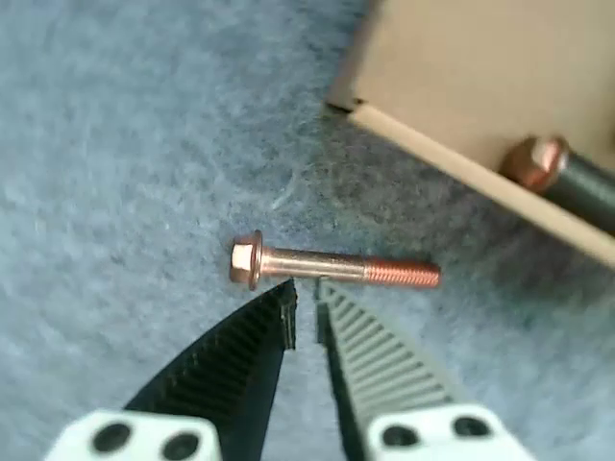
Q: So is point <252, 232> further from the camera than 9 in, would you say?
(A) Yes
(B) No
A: B
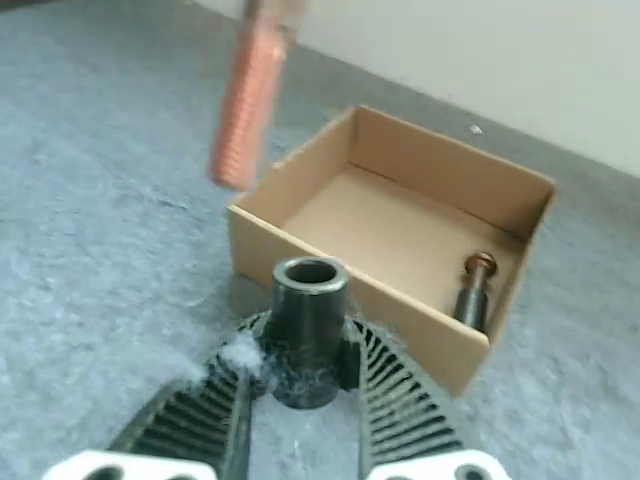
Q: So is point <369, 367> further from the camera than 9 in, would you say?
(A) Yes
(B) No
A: B
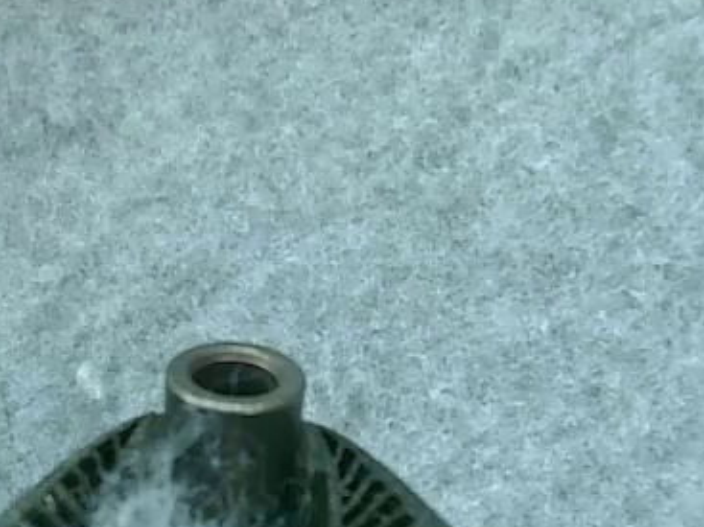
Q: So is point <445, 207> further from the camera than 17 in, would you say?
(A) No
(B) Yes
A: A
